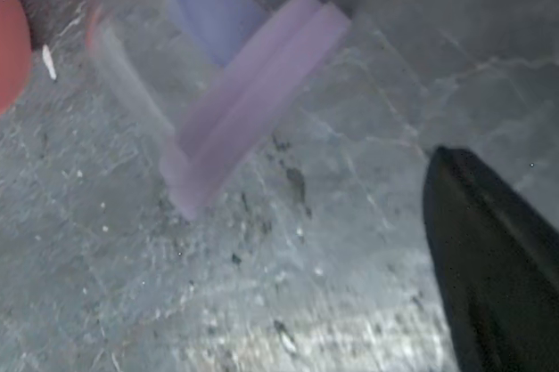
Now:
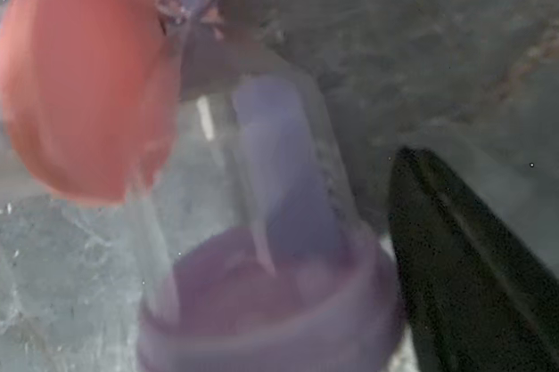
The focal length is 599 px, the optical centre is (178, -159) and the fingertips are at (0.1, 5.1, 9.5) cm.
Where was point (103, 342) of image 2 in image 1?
[9, 258]
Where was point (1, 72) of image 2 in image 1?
out of view
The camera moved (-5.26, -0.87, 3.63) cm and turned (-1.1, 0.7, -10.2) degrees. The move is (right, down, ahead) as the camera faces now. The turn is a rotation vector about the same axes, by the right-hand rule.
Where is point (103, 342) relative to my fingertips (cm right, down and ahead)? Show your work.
Match in image 1: (9, 258)
Lens distortion: small
Corrected for the turn = (9, 258) rotated by (1.1, -0.7, 10.2) degrees = (-66, 206)
Disparity in x = -66 − 103 = -169 px
Pixels from centre = -66 − 178 = -244 px
Depth = (focal length × move right − pixels from centre × move ahead) ÷ disparity = (599 × (-5.26) − (-244) × 3.63) ÷ (-169) = (-3150.74 − (-885.72)) ÷ (-169) = -2265.02 ÷ (-169) = 13.4 cm
Right of the camera ≈ -1.7 cm
Down from the camera ≈ 10.5 cm
Offset = (right, down, depth) − fingertips = (-1.7, 10.5, 13.4) − (0.1, 5.1, 9.5) = (-1.8, 5.4, 3.9) cm
Between the fingers? no
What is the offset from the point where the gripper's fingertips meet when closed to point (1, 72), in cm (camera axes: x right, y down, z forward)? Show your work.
Match in image 1: out of view, so can't triangulate
Estimated depth ≈ 10.6 cm
Right of the camera ≈ -3.1 cm
Down from the camera ≈ 3.8 cm
Offset = (right, down, depth) − fingertips = (-3.1, 3.8, 10.6) − (0.1, 5.1, 9.5) = (-3.2, -1.3, 1.1) cm
Between the fingers? maybe
